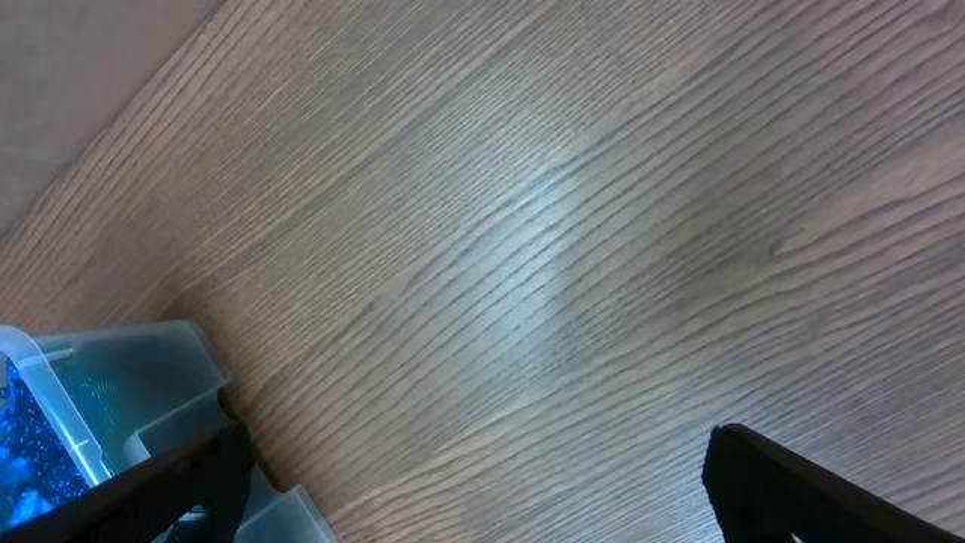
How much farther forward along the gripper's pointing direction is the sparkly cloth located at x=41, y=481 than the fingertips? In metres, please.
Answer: around 0.15 metres
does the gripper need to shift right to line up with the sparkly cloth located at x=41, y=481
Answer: no
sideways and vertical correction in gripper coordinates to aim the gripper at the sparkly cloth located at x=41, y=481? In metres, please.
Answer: left: 0.27 metres; down: 0.18 metres
